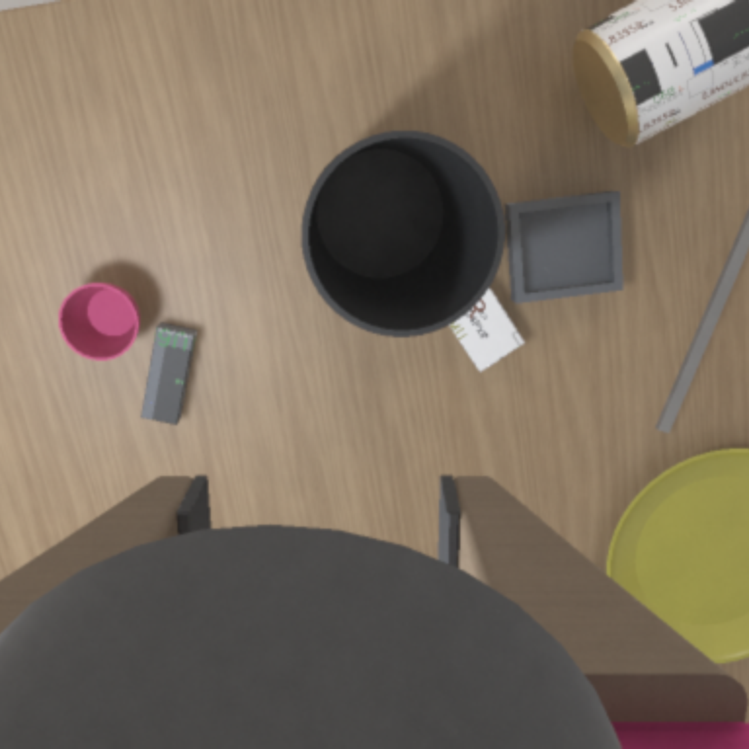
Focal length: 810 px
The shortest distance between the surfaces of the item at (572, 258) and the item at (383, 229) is 3.8 cm.
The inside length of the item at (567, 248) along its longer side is 6.1 cm.
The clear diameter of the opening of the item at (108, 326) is 4.5 cm.
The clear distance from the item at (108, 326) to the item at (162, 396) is 1.1 cm.
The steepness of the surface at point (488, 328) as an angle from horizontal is 0°.
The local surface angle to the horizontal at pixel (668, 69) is 5°.
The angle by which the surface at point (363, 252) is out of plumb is 90°.
